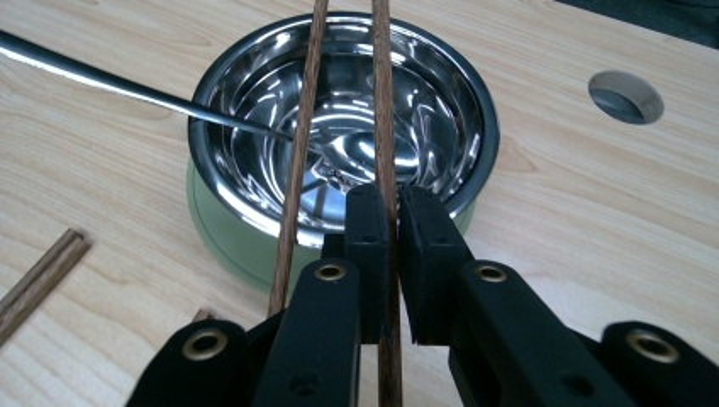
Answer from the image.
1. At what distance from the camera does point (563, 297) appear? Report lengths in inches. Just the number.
7.2
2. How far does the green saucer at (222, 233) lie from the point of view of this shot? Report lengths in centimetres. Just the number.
18.6
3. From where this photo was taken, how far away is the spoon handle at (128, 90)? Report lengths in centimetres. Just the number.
14.3
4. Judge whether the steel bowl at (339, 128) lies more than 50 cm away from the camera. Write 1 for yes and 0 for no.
0
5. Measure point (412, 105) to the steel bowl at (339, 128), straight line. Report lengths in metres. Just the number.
0.042
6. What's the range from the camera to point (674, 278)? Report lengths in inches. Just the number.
7.4
